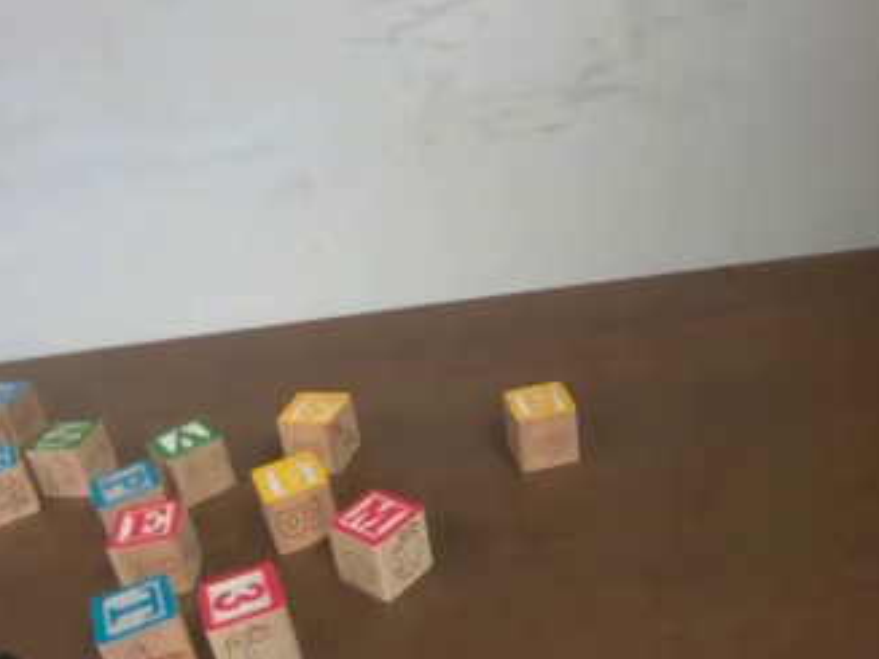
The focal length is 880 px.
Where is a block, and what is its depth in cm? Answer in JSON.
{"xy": [141, 636], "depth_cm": 32.3}
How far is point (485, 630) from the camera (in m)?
0.340
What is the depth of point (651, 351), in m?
0.526
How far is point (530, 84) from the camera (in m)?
0.559
